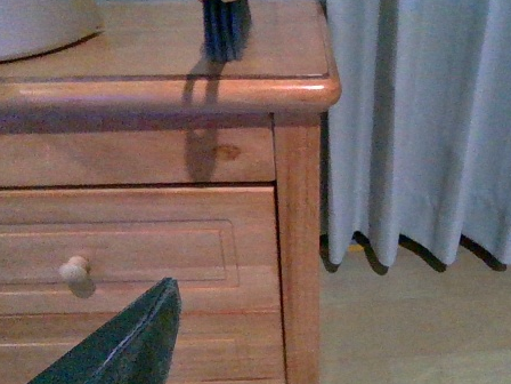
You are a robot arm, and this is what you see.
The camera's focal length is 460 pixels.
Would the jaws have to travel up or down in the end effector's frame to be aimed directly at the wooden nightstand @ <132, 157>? Down.
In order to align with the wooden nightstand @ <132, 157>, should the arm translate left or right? Left.
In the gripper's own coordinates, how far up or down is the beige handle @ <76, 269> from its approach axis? 0.20 m down.
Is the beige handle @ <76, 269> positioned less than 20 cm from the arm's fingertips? No.
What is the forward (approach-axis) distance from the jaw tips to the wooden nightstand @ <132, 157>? About 0.27 m.
